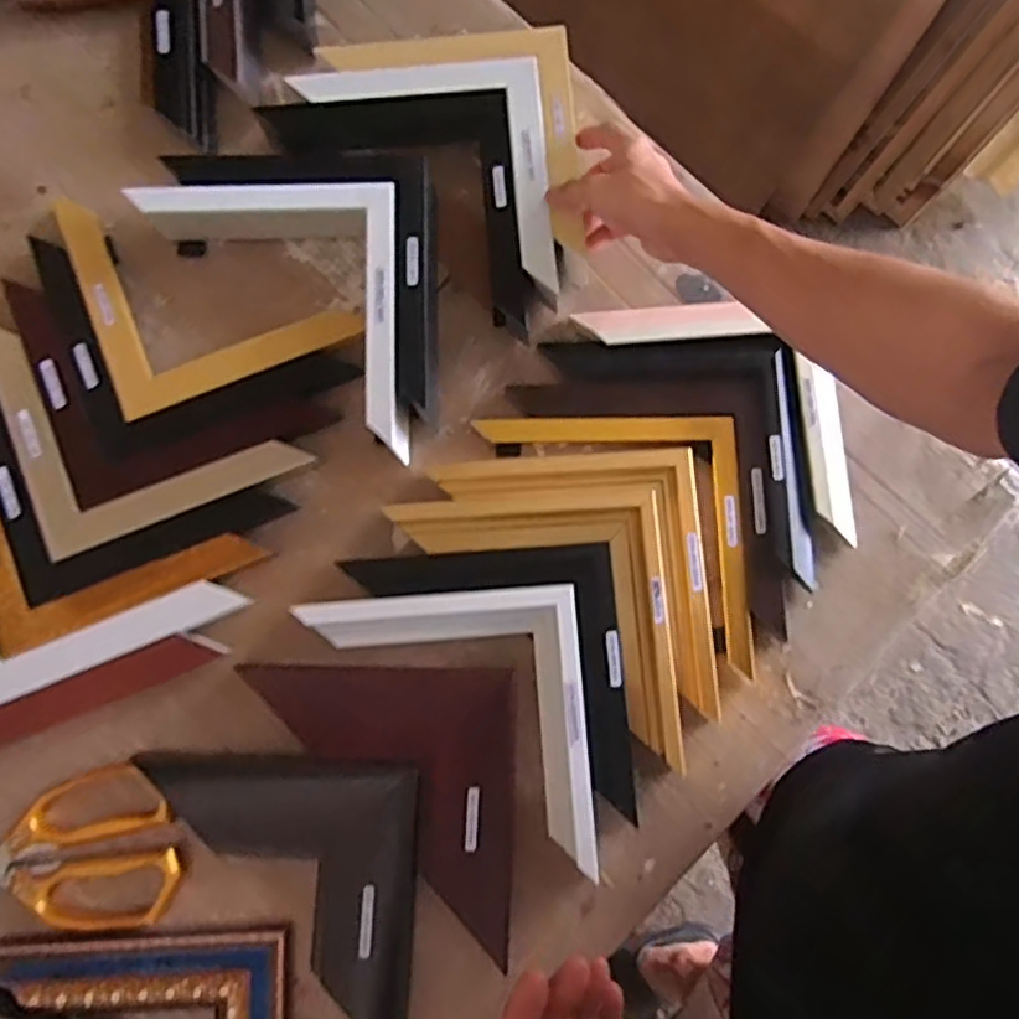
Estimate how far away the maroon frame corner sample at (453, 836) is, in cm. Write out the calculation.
Opposite edges: (236, 666), (508, 971)
Real span ≈ 29.3 cm
Apparent span = √((508 − 236)² + (971 − 666)²) = 409 px
Focal length ≈ 760 px
Distance = focal length × real span ÷ apparent span = 760 × 29.3 ÷ 409 = 54.4 cm
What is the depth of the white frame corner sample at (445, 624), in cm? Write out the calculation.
Opposite edges: (293, 606), (599, 879)
Real span ≈ 29.3 cm
Apparent span = √((599 − 293)² + (879 − 606)²) = 410 px
Distance = focal length × real span ÷ apparent span = 760 × 29.3 ÷ 410 = 54.3 cm
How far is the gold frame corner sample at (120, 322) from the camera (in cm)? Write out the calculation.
Opposite edges: (119, 406), (361, 316)
Real span ≈ 20.7 cm
Apparent span = √((361 − 119)² + (406 − 316)²) = 258 px
Distance = focal length × real span ÷ apparent span = 760 × 20.7 ÷ 258 = 61.0 cm
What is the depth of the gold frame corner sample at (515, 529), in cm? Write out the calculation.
Opposite edges: (385, 507), (684, 768)
Real span ≈ 29.1 cm
Apparent span = √((684 − 385)² + (768 − 507)²) = 397 px
Distance = focal length × real span ÷ apparent span = 760 × 29.1 ÷ 397 = 55.7 cm
